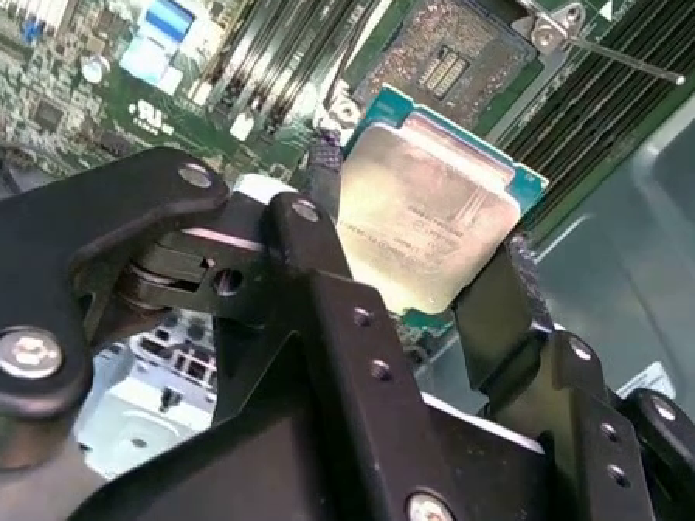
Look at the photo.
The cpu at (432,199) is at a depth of 0.14 meters.
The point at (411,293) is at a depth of 0.16 meters.
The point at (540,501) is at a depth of 0.08 meters.
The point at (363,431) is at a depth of 0.07 meters.
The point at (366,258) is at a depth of 0.15 meters.
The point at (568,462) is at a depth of 0.09 meters.
